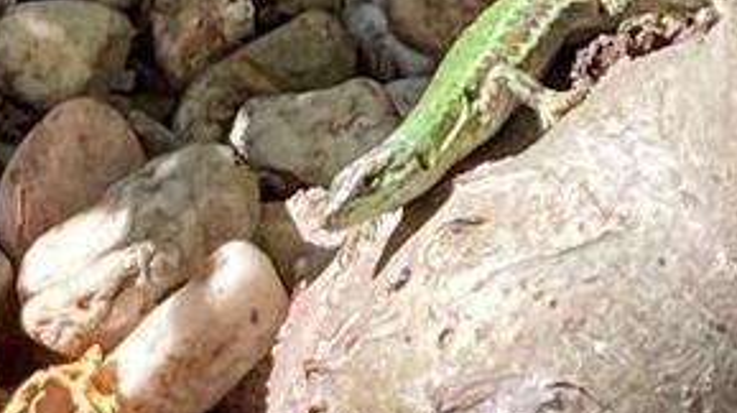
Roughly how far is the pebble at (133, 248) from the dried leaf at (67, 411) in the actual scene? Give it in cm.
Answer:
3.4
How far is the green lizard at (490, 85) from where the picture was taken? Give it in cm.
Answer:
58.5
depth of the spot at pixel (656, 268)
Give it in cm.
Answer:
52.8
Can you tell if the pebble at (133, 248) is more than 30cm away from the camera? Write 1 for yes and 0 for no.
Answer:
1
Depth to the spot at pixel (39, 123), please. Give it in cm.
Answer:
74.6
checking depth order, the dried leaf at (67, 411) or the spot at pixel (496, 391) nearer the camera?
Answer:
spot at pixel (496, 391)
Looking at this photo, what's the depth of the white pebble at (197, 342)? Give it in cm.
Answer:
68.5
